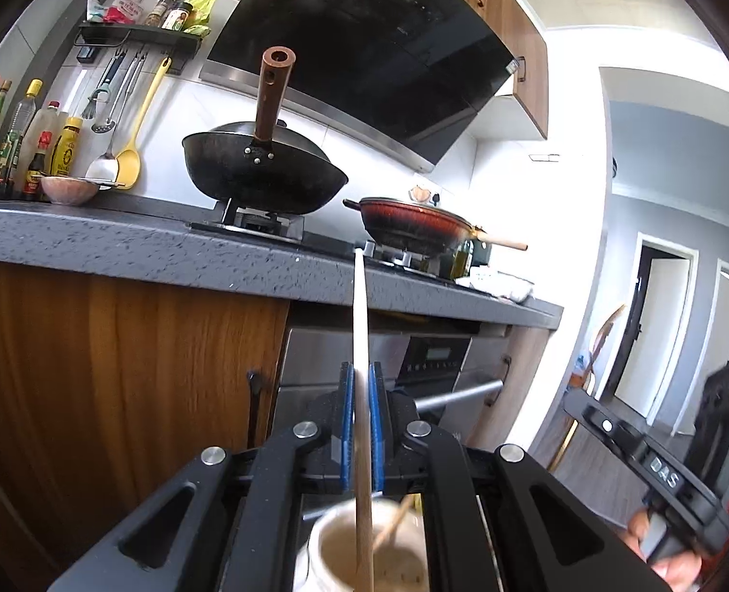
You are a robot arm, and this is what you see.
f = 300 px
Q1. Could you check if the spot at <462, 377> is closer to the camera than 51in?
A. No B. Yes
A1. B. Yes

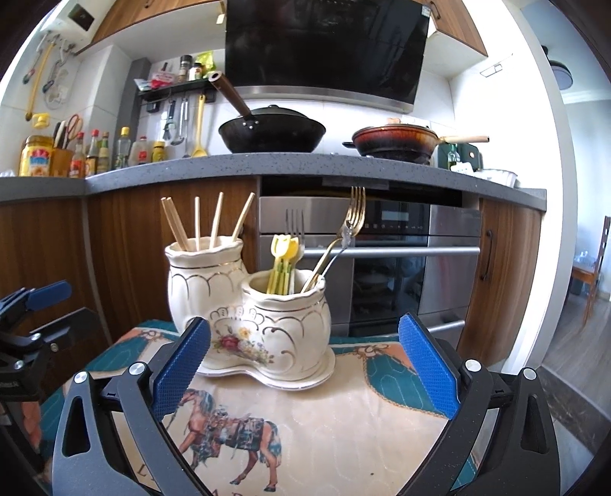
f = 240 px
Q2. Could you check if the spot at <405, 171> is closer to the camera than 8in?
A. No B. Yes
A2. A. No

